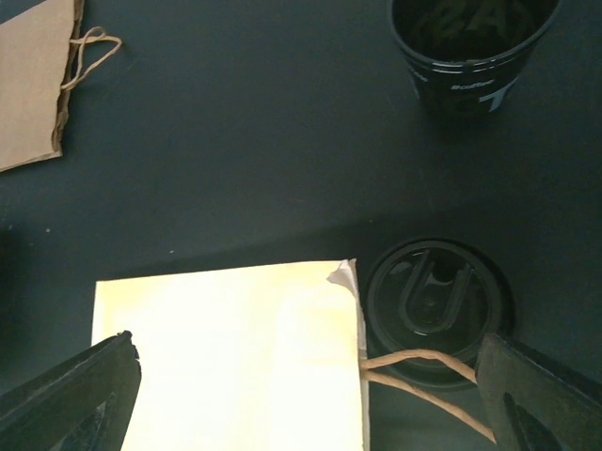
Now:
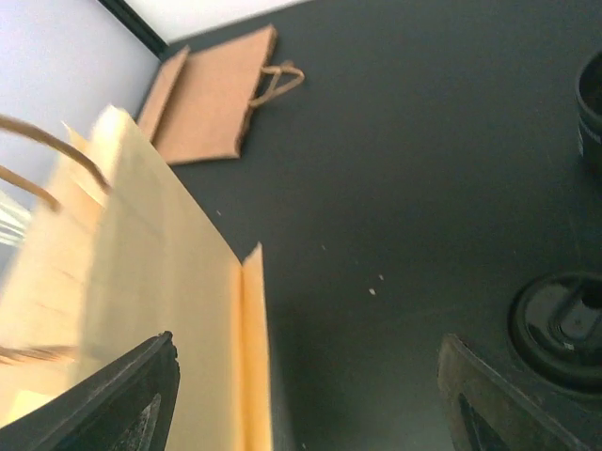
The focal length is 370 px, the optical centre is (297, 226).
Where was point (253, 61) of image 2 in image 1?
[59, 32]
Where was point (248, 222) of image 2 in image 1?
[84, 236]
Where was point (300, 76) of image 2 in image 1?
[117, 43]
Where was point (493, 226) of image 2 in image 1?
[346, 194]
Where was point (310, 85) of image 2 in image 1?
[132, 52]
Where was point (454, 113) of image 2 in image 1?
[290, 66]
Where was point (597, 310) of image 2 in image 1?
[450, 283]
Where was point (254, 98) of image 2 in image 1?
[67, 79]
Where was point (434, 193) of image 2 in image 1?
[280, 165]
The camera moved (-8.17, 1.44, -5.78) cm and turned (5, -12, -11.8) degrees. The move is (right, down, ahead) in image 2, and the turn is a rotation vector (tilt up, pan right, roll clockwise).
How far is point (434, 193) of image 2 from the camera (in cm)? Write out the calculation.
Match in image 1: (280, 165)
Lens distortion: small
With the camera's turn undone = (280, 165) rotated by (-5, 12, 11.8) degrees = (367, 203)
Disparity in x = 367 - 434 = -67 px
Pixels from centre = 367 - 297 = 70 px
Depth = (focal length · move right - pixels from centre · move ahead) / disparity = (370 · (-8.17) - 70 · (-5.78)) / (-67) = (-3022.9 - (-404.6)) / (-67) = -2618.3 / (-67) = 39.1 cm
